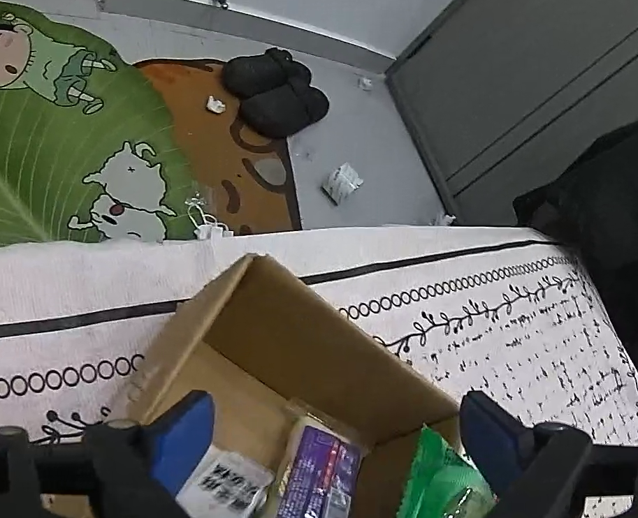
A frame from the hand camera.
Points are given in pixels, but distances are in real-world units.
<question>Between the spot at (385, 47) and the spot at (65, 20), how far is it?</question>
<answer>92.8 cm</answer>
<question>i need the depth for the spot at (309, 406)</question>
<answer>30.6 cm</answer>
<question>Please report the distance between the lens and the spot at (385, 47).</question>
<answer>147.8 cm</answer>
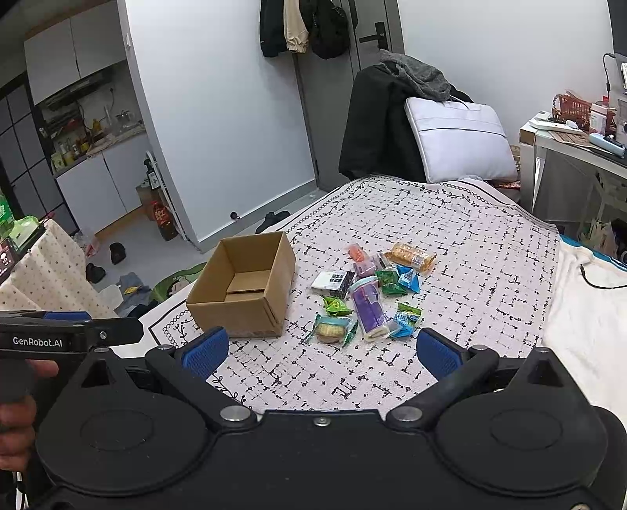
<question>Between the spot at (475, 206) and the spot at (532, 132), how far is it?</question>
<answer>24.5 cm</answer>
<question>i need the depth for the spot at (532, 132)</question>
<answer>48.2 cm</answer>
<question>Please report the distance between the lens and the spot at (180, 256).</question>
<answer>157.6 cm</answer>
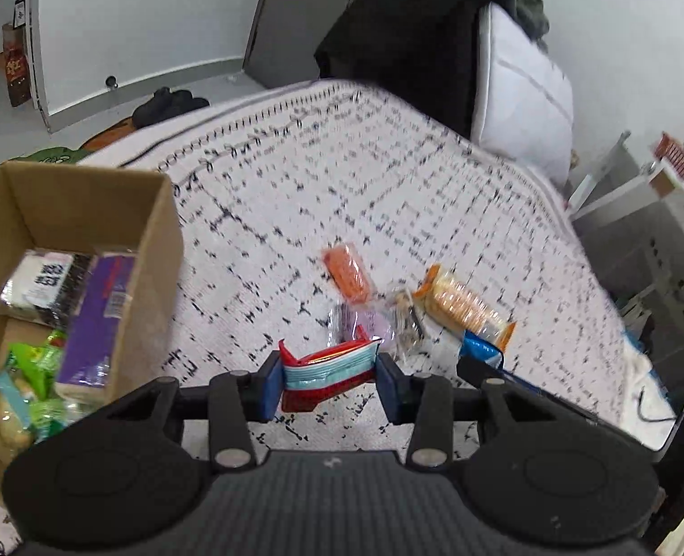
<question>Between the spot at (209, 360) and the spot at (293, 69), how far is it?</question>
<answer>128.7 cm</answer>
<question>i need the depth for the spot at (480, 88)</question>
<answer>43.0 cm</answer>
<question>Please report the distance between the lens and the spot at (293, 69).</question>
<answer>113.8 cm</answer>
